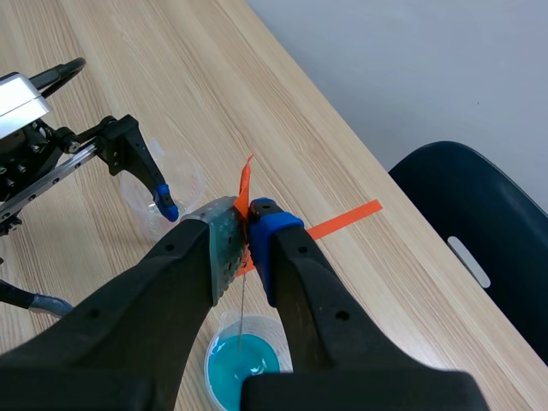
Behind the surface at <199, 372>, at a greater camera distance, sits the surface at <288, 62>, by 34.4 cm.
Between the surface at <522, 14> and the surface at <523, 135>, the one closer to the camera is the surface at <522, 14>.
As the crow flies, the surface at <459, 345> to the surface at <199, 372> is 36.1 cm.
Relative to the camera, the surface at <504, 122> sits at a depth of 104.2 cm.
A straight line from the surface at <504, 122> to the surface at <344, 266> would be 89.5 cm long.
